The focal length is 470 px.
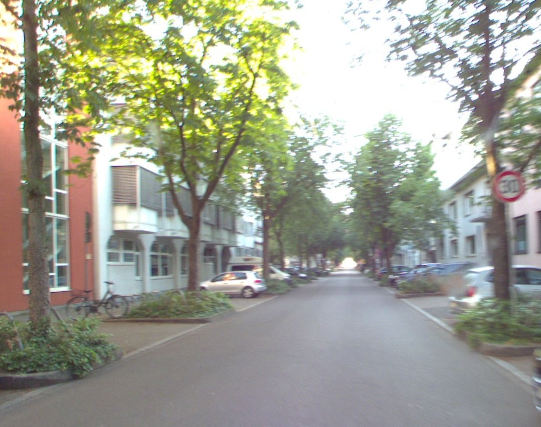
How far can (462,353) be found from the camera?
7565 millimetres

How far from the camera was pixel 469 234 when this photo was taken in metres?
33.3

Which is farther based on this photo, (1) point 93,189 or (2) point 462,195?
(2) point 462,195

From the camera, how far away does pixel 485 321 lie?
798cm

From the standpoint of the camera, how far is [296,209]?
34.4m

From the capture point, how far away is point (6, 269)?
16.5 meters

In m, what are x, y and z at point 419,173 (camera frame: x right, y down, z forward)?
(11.40, -3.00, 34.33)

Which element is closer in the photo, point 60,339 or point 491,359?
point 491,359

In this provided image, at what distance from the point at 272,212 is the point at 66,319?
23.2 metres

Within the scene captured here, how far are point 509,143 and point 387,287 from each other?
72.7ft

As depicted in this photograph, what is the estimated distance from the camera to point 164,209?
2549 cm

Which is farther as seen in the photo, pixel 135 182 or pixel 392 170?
pixel 392 170

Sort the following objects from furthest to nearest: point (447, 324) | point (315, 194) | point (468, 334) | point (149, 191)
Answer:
point (315, 194), point (149, 191), point (447, 324), point (468, 334)

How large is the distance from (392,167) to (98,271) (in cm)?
1929

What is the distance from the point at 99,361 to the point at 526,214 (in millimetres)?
21599

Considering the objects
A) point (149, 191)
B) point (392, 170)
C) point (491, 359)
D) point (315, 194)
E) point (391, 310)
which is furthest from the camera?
point (315, 194)

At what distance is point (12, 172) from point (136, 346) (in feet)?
31.9

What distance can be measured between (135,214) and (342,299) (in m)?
10.4

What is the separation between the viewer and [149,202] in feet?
78.9

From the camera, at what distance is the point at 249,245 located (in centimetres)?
5190

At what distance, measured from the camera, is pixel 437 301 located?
707 inches

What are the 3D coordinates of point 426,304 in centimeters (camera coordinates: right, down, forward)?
(612, 345, 1719)

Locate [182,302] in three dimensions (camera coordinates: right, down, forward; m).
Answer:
(-2.68, 2.84, 15.27)
